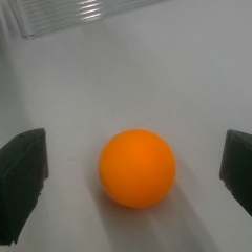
Is the orange ball @ (x=137, y=168) small enough across to fit a 0.07 meters opening? Write 1 for yes and 0 for no. Answer: 1
